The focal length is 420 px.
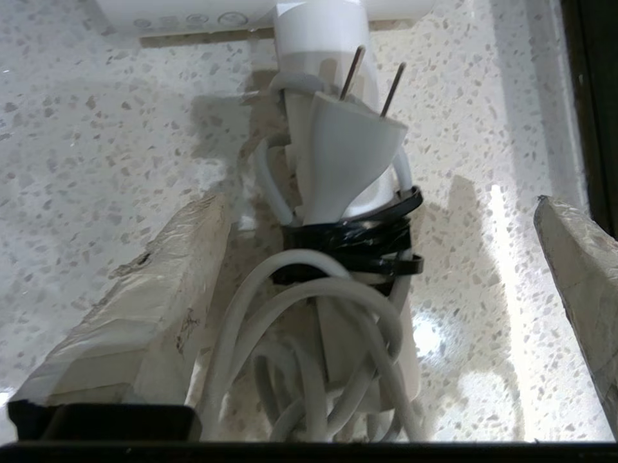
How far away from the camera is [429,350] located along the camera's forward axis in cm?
19.3

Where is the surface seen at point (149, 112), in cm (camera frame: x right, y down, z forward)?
(-7.6, -5.7, 20.8)

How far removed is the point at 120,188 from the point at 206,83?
0.066 m

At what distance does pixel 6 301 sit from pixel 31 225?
3.5 cm

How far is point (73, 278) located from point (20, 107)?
83 millimetres

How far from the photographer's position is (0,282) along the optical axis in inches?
7.73

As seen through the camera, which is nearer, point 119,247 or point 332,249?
point 332,249

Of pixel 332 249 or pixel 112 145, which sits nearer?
pixel 332 249

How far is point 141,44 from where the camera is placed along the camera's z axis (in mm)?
209

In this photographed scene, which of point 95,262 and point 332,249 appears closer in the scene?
point 332,249

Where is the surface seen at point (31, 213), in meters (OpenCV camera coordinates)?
(-0.125, -0.008, 0.201)

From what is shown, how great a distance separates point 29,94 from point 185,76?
70mm

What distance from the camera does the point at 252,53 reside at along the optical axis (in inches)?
8.47

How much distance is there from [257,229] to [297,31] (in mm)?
90

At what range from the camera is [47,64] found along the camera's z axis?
20.6 cm

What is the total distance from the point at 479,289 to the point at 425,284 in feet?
0.084

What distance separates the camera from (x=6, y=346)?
0.638 ft

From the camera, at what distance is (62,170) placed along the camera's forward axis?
203 mm

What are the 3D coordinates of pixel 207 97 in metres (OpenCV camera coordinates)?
(-0.049, -0.066, 0.211)

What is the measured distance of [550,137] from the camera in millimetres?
184

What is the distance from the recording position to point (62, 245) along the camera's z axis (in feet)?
0.660
